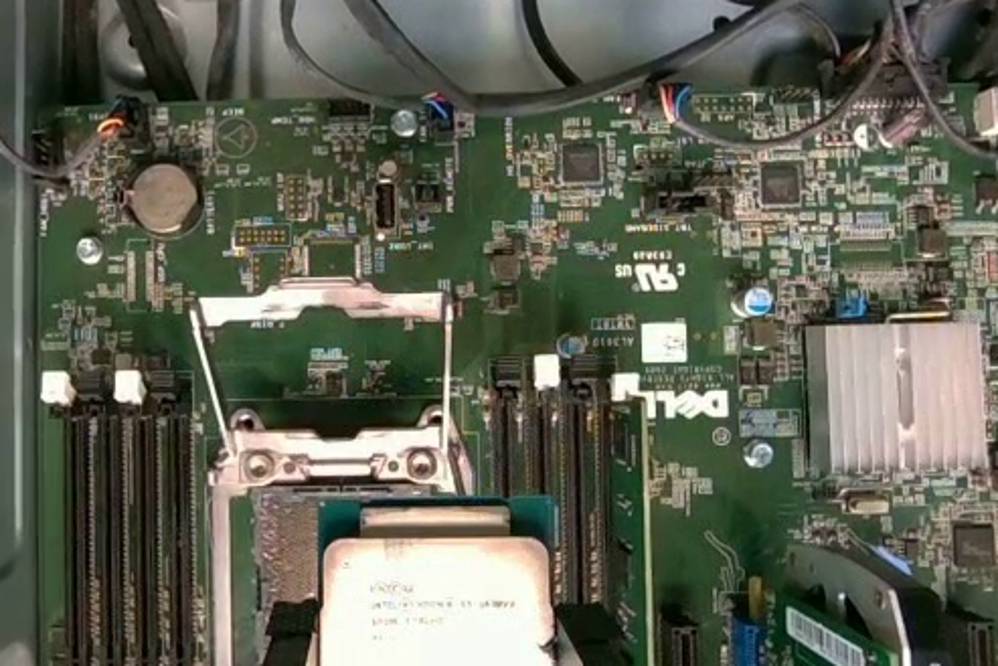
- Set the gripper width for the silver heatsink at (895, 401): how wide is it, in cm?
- 4.7 cm
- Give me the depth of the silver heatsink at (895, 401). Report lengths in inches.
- 8.6 in
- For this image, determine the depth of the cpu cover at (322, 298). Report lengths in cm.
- 23.3 cm
